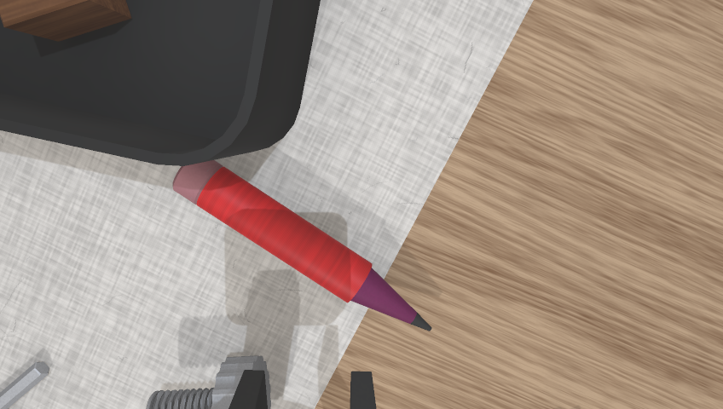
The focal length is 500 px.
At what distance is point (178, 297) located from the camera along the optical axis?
0.21 metres

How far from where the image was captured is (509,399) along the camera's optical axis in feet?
0.69

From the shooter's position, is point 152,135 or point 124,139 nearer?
point 124,139

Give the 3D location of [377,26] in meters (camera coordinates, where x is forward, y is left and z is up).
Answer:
(0.187, -0.006, 0.067)

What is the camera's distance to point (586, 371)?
0.21 meters

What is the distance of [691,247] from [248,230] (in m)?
0.17

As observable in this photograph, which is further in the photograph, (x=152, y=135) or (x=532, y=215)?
(x=532, y=215)

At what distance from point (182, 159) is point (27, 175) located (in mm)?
116

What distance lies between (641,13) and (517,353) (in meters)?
0.14

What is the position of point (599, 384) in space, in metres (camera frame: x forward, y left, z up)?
(0.208, -0.099, -0.075)

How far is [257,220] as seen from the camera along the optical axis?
18.2 centimetres

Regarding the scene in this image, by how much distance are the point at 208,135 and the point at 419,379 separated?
132 mm

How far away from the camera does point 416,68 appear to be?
18.9 centimetres

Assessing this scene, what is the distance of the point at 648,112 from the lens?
190mm

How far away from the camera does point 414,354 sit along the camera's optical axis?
208mm

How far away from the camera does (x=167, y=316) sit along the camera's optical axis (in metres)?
0.21

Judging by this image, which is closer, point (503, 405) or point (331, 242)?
point (331, 242)
